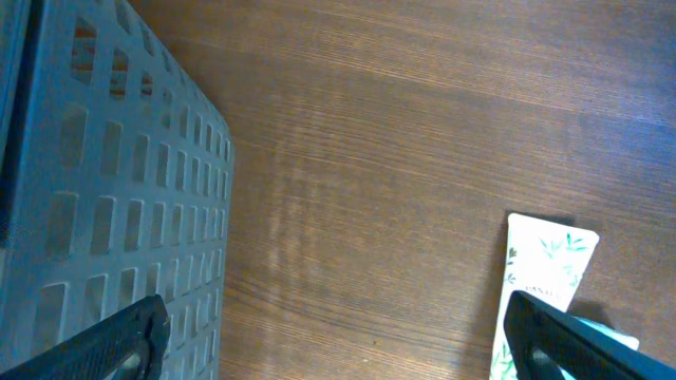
Distance of the spot at (207, 255) relative to the spot at (243, 190)? [centimeters] No need to be exact. approx. 9 cm
Distance, the spot at (657, 338) to the spot at (548, 255)? [centimeters] No need to be exact. approx. 13 cm
Can you measure the spot at (454, 191) to the spot at (402, 185)? [centimeters] No need to be exact. approx. 5 cm
Along the viewing direction, how far away is the spot at (657, 338)? [centimeters] No need to be exact. approx. 32 cm
Out of the spot at (548, 255) and the spot at (261, 101), which is closer in? the spot at (548, 255)
